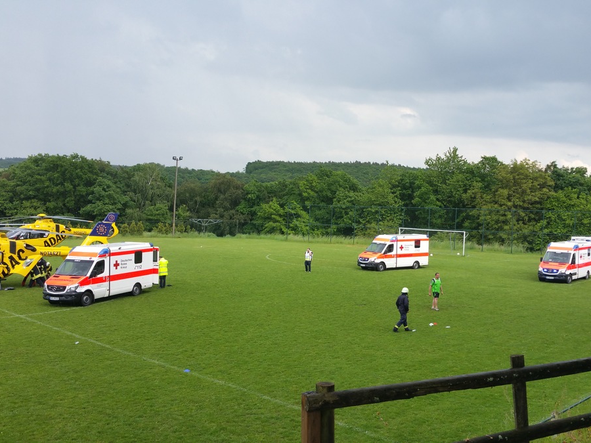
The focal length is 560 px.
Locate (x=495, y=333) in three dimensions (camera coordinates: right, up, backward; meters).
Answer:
(6.60, -3.69, -18.25)

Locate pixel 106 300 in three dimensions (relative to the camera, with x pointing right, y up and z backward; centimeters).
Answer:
(-816, -341, -2491)

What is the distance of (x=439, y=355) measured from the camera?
1529 centimetres

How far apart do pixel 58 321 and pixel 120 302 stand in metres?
3.93

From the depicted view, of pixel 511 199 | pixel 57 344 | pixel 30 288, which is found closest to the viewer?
pixel 57 344

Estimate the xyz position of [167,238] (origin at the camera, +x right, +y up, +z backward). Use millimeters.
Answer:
(-15736, -2108, -70442)

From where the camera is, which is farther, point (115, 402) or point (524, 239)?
point (524, 239)

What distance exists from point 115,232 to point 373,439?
3056cm

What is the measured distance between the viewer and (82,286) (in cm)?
2313

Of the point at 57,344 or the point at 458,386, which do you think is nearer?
the point at 458,386

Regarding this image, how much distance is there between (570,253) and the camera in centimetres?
3206

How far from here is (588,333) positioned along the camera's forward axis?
18.4m

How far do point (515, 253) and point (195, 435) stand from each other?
51841 millimetres

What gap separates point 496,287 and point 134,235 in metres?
53.5

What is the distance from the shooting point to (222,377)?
13.5m

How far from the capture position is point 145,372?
14001 mm

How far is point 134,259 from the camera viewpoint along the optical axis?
1011 inches

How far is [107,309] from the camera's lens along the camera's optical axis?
22749 millimetres

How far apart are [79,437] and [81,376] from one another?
12.9ft

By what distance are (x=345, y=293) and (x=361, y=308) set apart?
4.08 metres

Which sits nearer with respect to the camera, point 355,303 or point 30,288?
point 355,303

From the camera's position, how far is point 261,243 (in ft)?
209

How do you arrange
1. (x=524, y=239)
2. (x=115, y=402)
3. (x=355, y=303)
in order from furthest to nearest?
1. (x=524, y=239)
2. (x=355, y=303)
3. (x=115, y=402)
